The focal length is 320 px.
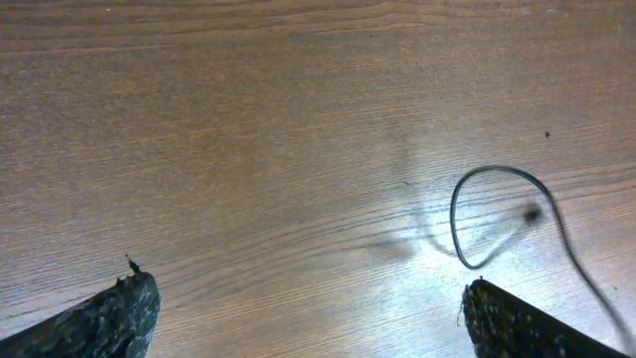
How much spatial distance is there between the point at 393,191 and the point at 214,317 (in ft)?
0.533

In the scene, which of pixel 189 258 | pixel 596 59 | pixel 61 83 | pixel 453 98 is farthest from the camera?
pixel 596 59

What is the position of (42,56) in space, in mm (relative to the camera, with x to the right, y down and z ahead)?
(-154, -69, 178)

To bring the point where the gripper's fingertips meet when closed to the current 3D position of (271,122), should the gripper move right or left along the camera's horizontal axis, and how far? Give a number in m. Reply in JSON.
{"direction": "left", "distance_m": 0.031}

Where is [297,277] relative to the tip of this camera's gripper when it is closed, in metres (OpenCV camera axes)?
(-0.015, 0.040, 0.149)

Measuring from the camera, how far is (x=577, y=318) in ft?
1.110

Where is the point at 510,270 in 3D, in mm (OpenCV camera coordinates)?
(180, 85, 300)

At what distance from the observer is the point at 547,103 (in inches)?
10.86

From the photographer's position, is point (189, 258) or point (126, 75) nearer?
point (126, 75)

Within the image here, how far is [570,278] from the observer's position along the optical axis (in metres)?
0.324

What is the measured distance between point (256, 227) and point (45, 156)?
13.2 centimetres

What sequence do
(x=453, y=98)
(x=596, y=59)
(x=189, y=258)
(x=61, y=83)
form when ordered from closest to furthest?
(x=61, y=83)
(x=189, y=258)
(x=453, y=98)
(x=596, y=59)

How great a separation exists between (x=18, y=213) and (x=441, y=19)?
1.002ft

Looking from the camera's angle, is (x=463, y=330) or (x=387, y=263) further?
(x=463, y=330)

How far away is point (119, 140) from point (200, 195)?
0.058 meters

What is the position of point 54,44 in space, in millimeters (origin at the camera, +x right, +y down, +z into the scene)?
(-148, -76, 179)

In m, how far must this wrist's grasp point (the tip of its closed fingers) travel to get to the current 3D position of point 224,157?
0.142

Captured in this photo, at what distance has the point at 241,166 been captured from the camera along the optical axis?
0.218m

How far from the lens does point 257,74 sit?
0.210 meters

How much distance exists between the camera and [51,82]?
18.2 centimetres

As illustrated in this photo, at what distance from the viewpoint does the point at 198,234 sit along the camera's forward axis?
0.717 ft

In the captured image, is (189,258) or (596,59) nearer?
(189,258)

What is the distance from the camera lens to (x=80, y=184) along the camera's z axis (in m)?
0.195

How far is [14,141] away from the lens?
0.597 ft

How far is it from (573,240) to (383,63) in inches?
10.41

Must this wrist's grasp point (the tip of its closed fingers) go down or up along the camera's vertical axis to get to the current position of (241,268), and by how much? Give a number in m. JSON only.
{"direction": "down", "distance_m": 0.030}

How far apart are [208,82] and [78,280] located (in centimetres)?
15.2
